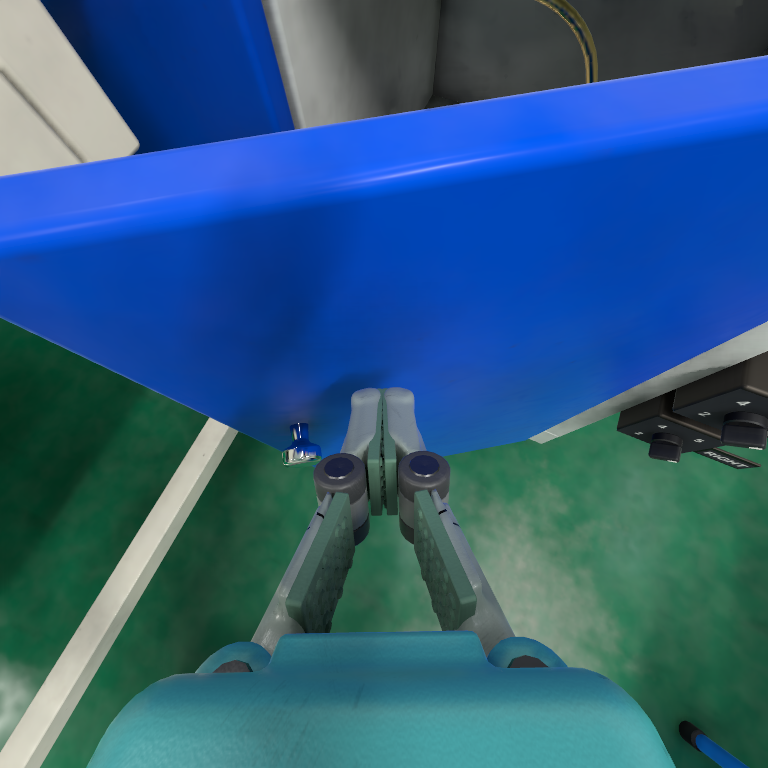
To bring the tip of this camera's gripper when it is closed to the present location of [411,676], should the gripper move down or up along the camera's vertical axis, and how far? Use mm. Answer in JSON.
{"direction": "down", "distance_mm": 21}

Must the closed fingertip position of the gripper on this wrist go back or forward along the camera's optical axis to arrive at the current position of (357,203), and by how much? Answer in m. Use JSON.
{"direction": "back", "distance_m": 0.057}

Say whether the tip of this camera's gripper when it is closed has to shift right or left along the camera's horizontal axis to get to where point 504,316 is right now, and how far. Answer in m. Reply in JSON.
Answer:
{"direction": "right", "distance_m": 0.050}

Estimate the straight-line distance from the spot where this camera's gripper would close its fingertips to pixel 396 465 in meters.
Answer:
0.032

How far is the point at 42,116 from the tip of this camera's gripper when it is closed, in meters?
0.239

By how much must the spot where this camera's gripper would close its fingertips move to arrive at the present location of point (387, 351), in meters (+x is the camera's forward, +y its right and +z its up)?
(0.021, 0.002, 0.033)

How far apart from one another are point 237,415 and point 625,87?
203 millimetres

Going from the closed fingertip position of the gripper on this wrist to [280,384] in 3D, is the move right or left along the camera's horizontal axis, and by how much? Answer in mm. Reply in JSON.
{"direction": "left", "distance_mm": 50}

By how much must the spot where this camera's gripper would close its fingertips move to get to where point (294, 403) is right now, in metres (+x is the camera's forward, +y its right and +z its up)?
(0.064, -0.051, 0.008)

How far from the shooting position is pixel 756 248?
0.429 ft

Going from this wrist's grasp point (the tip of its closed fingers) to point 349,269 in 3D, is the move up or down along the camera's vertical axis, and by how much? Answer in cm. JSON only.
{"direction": "up", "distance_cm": 5.1}

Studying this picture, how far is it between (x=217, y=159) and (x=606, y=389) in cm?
35.9

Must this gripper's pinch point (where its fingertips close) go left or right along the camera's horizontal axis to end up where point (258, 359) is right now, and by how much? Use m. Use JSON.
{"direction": "left", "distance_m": 0.050}

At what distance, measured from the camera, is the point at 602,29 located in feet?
1.228

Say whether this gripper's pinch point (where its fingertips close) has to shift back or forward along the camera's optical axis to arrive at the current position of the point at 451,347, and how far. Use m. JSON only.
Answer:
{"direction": "forward", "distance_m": 0.030}

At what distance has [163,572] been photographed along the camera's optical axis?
0.687 metres

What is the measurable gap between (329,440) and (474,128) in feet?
0.877

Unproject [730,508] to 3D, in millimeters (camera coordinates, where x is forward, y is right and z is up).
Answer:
(699, 696, -250)

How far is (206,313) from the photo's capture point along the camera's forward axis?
105 mm

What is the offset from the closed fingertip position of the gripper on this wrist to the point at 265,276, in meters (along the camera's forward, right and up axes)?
(-0.040, -0.032, 0.048)
